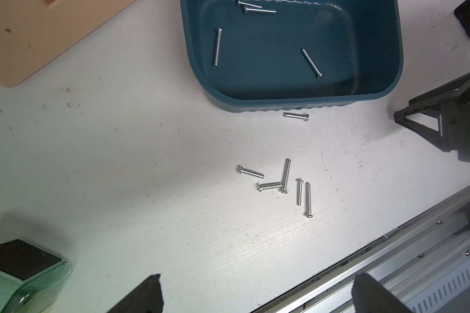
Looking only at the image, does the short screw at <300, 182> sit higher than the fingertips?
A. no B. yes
B
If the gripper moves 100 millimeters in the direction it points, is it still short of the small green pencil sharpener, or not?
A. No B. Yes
A
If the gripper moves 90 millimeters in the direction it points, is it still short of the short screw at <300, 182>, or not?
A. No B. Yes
B
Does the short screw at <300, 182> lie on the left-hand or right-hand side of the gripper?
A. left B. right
B
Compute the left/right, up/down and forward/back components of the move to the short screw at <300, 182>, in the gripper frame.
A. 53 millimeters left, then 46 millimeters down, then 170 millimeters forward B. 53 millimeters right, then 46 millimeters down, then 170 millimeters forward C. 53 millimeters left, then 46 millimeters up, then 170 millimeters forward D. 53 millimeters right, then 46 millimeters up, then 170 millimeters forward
B
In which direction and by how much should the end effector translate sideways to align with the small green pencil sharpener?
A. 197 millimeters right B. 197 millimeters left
B
